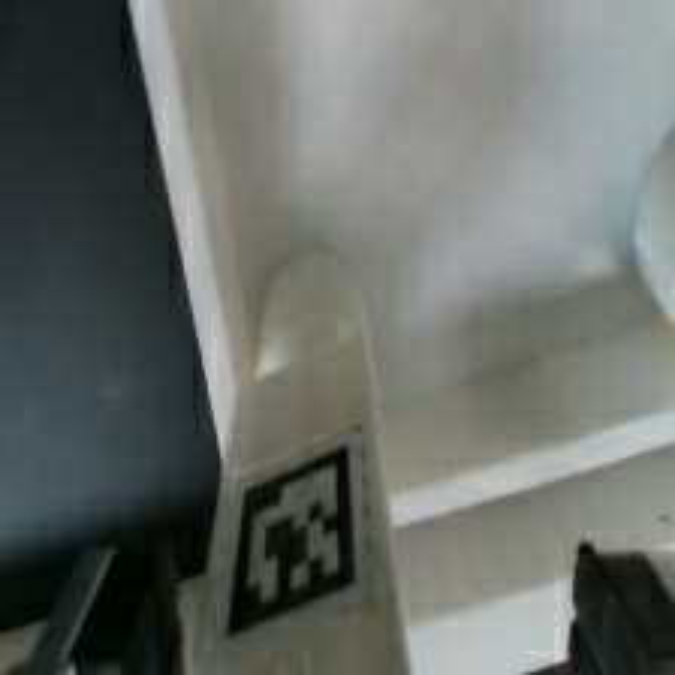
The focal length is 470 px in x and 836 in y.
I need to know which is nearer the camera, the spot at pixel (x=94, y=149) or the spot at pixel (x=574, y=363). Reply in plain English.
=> Of the spot at pixel (x=94, y=149) and the spot at pixel (x=574, y=363), nearest the camera position is the spot at pixel (x=94, y=149).
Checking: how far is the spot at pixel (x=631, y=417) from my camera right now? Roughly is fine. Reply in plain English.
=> The depth of the spot at pixel (x=631, y=417) is 136 mm.
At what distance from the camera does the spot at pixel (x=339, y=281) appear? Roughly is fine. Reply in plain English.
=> Seen from the camera, the spot at pixel (x=339, y=281) lies at a depth of 135 mm.
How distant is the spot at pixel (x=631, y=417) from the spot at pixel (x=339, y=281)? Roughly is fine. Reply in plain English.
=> The segment joining the spot at pixel (x=339, y=281) and the spot at pixel (x=631, y=417) has a length of 86 mm.
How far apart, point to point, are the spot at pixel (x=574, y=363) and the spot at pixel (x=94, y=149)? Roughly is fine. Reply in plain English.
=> A string stretched from the spot at pixel (x=574, y=363) to the spot at pixel (x=94, y=149) would measure 146 mm.
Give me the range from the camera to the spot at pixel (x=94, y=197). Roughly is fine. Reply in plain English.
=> The distance from the camera to the spot at pixel (x=94, y=197) is 133 mm.
